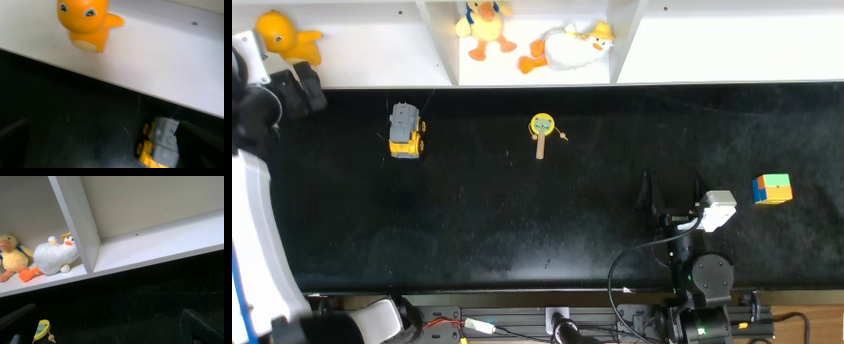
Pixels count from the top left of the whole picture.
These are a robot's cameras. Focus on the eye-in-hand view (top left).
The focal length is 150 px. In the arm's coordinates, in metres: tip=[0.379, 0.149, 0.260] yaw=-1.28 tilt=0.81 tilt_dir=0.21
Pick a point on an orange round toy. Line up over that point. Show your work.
Orange round toy: pixel (86, 21)
Spot straight below the gripper: (91, 138)
Offset right in the picture ~ -0.013 m
Offset up in the picture ~ 0.132 m
Picture right, in the arm's axes = (cos(yaw), sin(yaw)) = (cos(-1.28), sin(-1.28)) = (0.287, -0.958)
Picture up, in the arm's axes = (-sin(yaw), cos(yaw)) = (0.958, 0.287)
Move = offset right * picture right + offset up * picture up = -0.013 * (0.287, -0.958) + 0.132 * (0.958, 0.287) = (0.123, 0.050) m
Target = tip + move = (0.379, 0.149) + (0.123, 0.050) = (0.502, 0.199) m
Distance to move = sqrt(0.123**2 + 0.050**2) = 0.133 m
Lined up already (within 0.02 m)? 0.133 >= 0.02, so no
